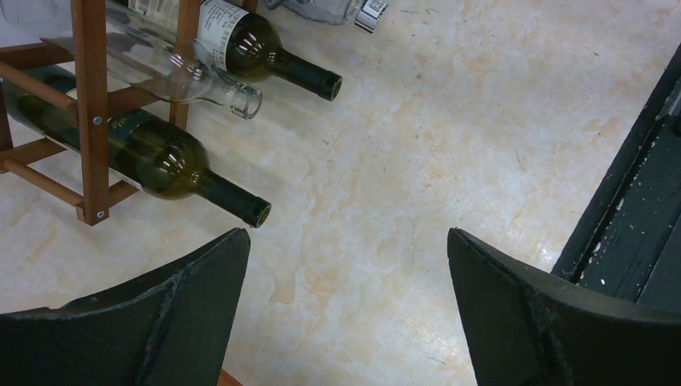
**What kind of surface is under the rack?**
It is a pale cream surface with a mottled, stone-like pattern.

**Tell me how far it is between the dark green bottle near (161, 160) and the point near (347, 241). Roughly is fine.**
22cm

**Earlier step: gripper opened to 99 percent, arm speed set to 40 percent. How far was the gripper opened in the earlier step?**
The gripper was opened to 99 percent.

**How far off is the dark green bottle near (161, 160) from whoever took this picture? Roughly is fine.**
33cm

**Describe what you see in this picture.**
Dark green and clear bottles lie in and around a wooden rack on a pale, mottled surface, with two dark gripper fingers reaching in from the bottom of the view.

**How far from the camera would you say the point near (347, 241) is? Roughly is fine.**
42cm

**Please report the distance between the lens and the spot at (430, 51). Roughly is fine.**
47cm

